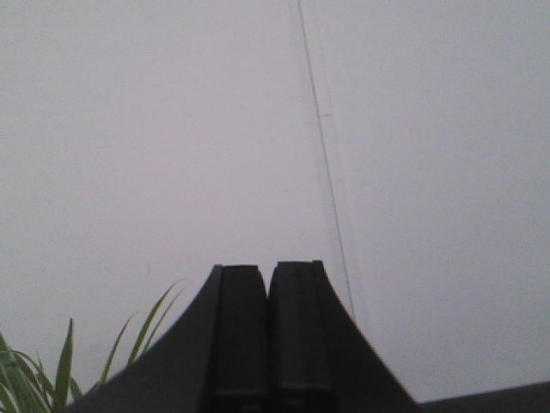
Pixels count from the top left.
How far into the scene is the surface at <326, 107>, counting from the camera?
31.7 inches.
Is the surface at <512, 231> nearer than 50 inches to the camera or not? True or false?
True.
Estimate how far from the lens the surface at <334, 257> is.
31.3 inches.
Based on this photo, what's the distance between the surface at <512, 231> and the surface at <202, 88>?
25.4 inches.
